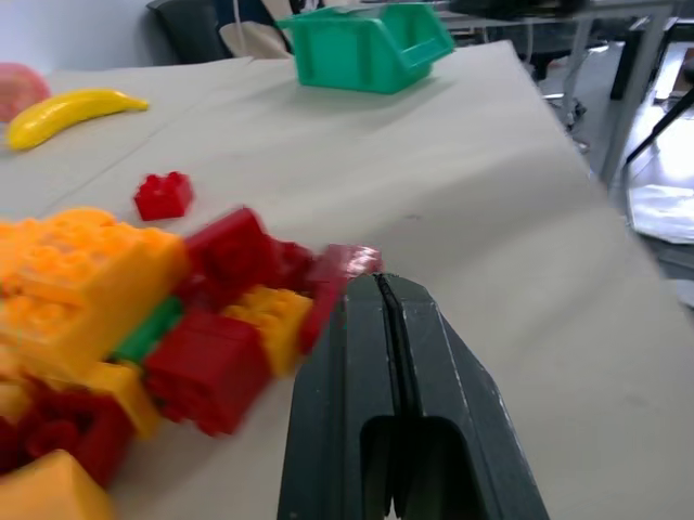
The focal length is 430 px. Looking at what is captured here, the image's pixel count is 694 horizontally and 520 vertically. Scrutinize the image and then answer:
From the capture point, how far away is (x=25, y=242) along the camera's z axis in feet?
0.61

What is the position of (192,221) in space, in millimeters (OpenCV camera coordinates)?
(-105, -25, 292)

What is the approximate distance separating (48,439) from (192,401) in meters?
0.05

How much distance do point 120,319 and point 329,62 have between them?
43.0 cm

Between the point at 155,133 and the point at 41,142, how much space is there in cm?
13.2

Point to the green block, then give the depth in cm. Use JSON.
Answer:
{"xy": [145, 332], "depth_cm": 16.7}

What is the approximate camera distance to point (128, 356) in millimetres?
159

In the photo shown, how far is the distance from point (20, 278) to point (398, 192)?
0.22 m

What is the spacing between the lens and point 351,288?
82mm

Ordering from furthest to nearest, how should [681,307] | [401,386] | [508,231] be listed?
[508,231] → [681,307] → [401,386]

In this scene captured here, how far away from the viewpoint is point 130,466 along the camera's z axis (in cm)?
15.3

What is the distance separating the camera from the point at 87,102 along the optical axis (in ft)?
1.66

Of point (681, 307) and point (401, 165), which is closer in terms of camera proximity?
point (681, 307)

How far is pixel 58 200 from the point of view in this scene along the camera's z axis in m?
0.34

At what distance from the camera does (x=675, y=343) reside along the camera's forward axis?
17.6 cm

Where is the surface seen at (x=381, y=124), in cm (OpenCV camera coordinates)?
(3.4, -13.1, 41.5)

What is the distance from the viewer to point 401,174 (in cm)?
32.1

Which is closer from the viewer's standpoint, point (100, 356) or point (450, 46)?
point (100, 356)
